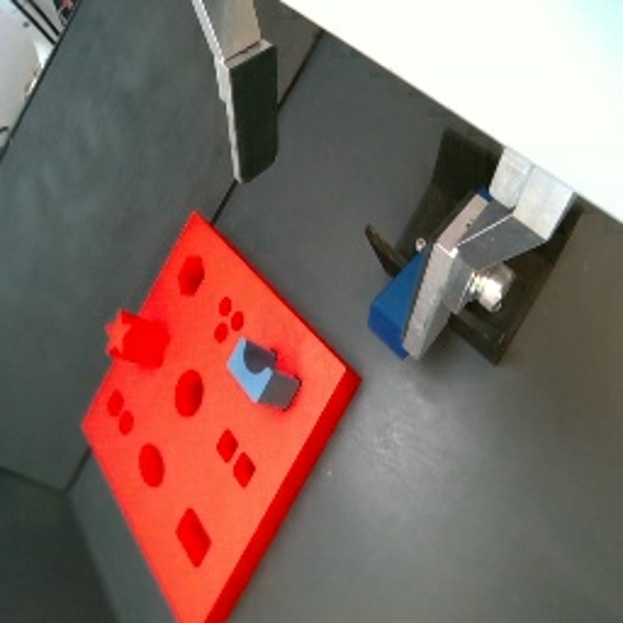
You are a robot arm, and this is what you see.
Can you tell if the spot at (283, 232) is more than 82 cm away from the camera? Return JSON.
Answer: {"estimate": false}
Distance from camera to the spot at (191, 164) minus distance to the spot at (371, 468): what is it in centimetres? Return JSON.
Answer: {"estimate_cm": 10.6}
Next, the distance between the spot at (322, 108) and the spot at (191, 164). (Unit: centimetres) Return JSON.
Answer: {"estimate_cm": 16.3}
